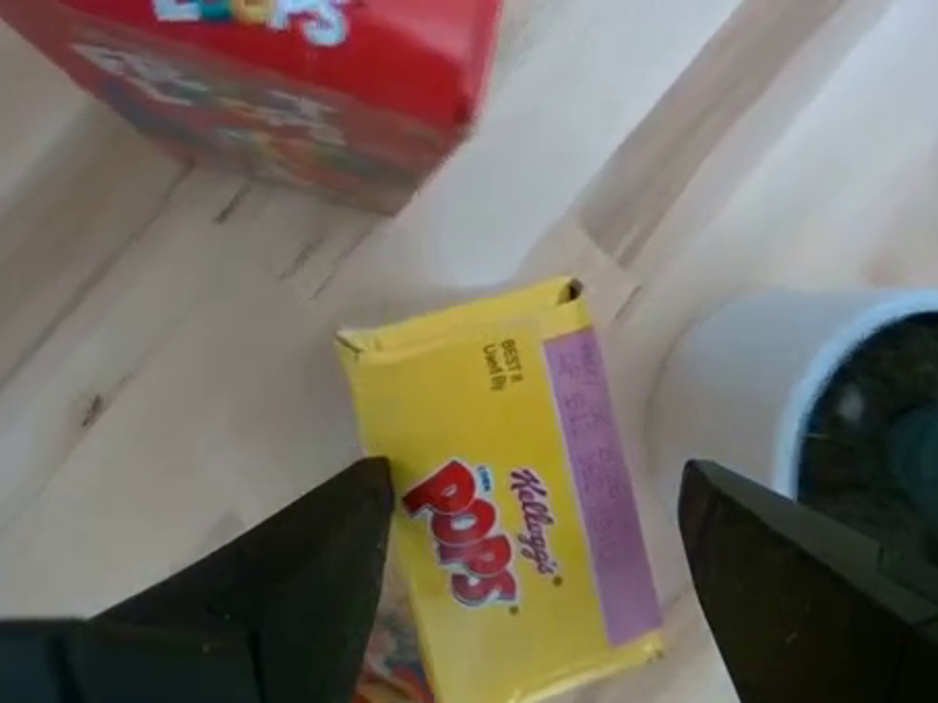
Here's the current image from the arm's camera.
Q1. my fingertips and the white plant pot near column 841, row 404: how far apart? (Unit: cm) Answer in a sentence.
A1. From the end effector fingertips to the white plant pot near column 841, row 404 it is 11.0 centimeters.

